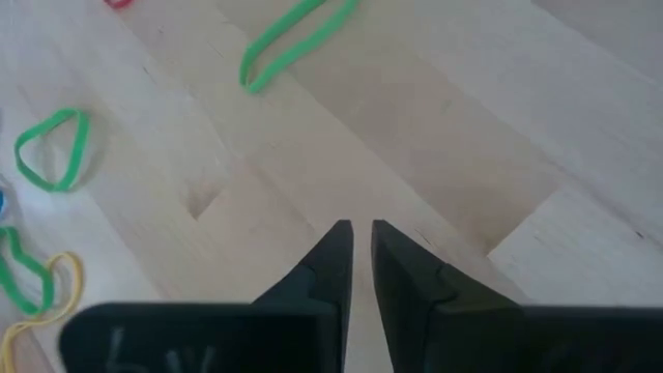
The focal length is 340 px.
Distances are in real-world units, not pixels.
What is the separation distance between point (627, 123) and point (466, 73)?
0.209ft

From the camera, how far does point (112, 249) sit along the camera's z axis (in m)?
0.202

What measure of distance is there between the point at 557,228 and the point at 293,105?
0.430 ft

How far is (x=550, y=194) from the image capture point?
13.5cm

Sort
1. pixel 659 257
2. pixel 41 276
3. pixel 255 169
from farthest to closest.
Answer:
1. pixel 41 276
2. pixel 255 169
3. pixel 659 257

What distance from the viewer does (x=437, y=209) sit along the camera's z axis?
0.148 m

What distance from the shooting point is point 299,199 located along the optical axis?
16.8 cm

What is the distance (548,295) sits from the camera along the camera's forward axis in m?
0.131

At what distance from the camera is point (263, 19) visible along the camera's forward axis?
185 mm

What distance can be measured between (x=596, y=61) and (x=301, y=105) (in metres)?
0.128

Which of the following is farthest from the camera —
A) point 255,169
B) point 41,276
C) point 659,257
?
point 41,276

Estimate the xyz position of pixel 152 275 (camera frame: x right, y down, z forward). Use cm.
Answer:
(-10.1, 5.0, 19.1)

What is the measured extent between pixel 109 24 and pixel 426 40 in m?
0.207

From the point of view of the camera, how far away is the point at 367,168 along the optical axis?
15.9 cm

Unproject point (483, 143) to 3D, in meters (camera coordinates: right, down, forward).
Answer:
(0.066, -0.019, 0.144)

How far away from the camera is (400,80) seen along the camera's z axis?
15.8cm

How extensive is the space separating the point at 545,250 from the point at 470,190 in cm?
3.7

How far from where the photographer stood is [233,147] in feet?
0.600

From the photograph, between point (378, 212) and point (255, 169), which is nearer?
point (378, 212)

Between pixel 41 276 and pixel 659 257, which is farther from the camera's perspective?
pixel 41 276

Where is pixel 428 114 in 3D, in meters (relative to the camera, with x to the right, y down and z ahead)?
(0.045, -0.033, 0.153)

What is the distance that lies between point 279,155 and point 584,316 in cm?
15.2

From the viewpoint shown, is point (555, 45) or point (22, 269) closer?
point (555, 45)
